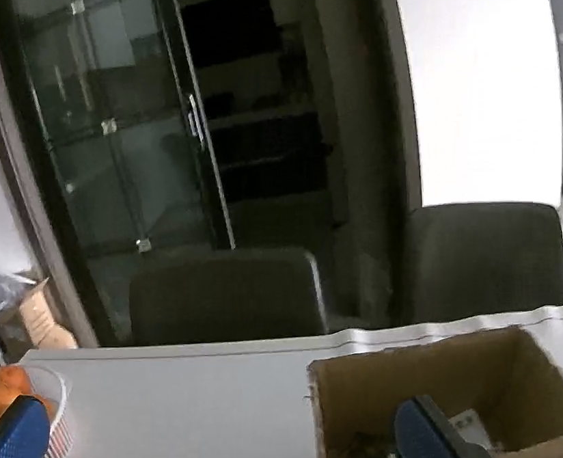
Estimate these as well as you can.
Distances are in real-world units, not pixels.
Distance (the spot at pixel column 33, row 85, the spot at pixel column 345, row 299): 163 centimetres
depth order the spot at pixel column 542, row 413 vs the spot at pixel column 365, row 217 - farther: the spot at pixel column 365, row 217
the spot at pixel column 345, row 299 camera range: 187 centimetres
